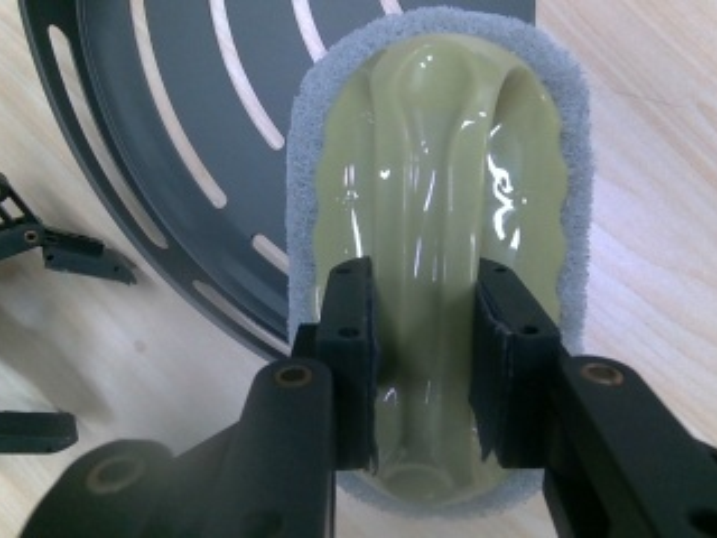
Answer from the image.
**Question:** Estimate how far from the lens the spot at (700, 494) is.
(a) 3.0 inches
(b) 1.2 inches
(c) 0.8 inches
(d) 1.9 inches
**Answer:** d

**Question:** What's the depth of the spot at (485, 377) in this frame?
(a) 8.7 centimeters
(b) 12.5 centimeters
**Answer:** a

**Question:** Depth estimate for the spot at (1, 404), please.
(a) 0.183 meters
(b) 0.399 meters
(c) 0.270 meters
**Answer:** c

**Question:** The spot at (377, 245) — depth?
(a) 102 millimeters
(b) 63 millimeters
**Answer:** a

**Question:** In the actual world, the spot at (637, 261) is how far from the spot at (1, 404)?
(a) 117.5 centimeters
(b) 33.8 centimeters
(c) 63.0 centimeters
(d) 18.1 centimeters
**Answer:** b

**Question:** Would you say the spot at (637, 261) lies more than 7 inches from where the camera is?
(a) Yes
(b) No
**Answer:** a

